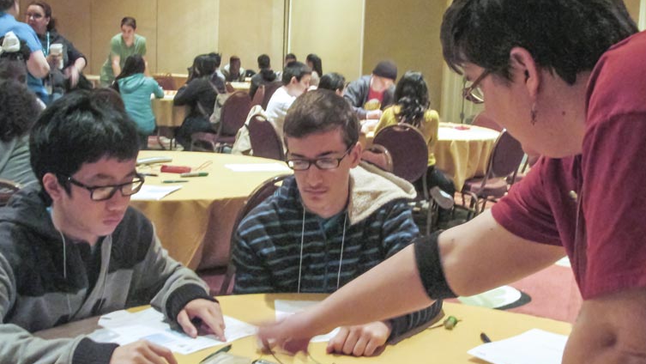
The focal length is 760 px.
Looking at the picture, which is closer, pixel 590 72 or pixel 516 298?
pixel 590 72

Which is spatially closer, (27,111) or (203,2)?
(27,111)

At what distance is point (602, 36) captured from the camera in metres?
0.96

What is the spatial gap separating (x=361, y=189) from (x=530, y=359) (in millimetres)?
768

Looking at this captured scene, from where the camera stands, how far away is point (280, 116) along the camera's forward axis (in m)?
6.82

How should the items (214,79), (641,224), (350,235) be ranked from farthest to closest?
1. (214,79)
2. (350,235)
3. (641,224)

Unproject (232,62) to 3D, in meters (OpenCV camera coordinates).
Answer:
(-1.55, -2.06, 13.11)

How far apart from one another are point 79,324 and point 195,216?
1551 millimetres

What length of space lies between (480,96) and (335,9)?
11.5m

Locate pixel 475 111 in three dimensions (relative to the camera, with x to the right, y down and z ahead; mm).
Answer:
(2265, -1050, 11296)

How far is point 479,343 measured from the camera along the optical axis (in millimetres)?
1686

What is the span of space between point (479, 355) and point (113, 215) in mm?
901

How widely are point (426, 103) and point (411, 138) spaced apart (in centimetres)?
63

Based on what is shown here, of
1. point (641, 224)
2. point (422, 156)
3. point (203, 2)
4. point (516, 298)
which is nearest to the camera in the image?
point (641, 224)

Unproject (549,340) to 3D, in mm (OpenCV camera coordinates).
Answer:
(507, 354, 1705)

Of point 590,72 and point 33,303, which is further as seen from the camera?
point 33,303

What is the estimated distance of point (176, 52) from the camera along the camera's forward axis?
14.4 meters

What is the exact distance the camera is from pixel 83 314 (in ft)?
6.09

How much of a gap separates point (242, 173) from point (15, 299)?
2.36 m

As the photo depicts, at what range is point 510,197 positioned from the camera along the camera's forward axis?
1389mm

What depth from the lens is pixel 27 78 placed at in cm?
592

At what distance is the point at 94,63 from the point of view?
13.8 meters

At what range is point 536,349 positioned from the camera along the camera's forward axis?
1646mm
